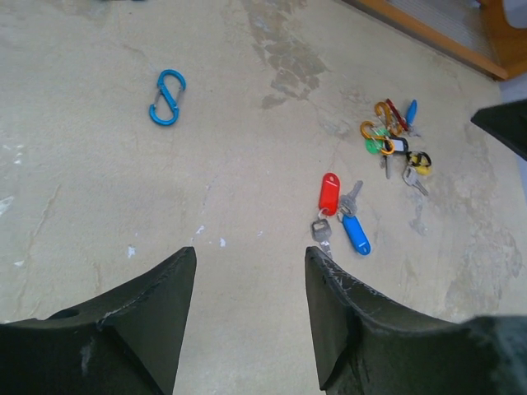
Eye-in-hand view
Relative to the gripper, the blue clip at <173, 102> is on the left.
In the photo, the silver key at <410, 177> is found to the right of the gripper.
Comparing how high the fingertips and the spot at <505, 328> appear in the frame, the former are higher.
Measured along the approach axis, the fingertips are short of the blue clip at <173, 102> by 0.155 m.
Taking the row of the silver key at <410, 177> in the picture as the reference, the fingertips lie below it.
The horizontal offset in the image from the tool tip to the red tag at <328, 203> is 0.071 m right.
